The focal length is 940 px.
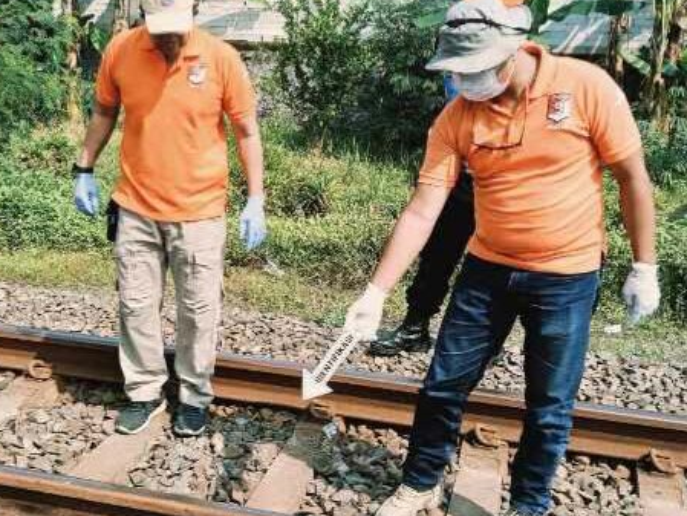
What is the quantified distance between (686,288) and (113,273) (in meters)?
4.51

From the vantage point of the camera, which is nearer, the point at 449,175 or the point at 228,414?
the point at 449,175

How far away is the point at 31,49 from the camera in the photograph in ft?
36.6

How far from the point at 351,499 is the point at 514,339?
2.52m

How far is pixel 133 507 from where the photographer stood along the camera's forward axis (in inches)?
149

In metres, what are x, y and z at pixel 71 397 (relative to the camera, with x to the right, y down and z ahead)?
(-1.52, 0.78, 5.21)

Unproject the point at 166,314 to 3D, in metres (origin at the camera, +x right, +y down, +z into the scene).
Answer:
(-1.25, 0.40, 6.57)

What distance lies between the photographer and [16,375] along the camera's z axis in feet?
17.9

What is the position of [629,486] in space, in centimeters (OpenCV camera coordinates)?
(138, 110, 450)

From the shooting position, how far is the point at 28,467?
441 centimetres

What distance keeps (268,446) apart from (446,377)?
1.31 metres

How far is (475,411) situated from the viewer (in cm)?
486

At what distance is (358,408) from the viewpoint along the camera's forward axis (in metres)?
4.96

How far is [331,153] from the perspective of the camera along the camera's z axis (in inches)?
442

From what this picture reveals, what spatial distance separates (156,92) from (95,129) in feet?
1.97

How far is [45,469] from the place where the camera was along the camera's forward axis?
4.53 meters

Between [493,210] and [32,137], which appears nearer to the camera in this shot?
[493,210]

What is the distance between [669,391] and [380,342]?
1.79 m

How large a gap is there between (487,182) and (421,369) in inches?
98.7

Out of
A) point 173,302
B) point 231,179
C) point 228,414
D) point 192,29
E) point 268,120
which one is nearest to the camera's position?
point 192,29

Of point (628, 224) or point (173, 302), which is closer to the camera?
point (628, 224)

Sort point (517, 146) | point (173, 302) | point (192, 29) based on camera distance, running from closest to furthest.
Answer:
point (517, 146)
point (192, 29)
point (173, 302)

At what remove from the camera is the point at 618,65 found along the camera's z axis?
1175 centimetres
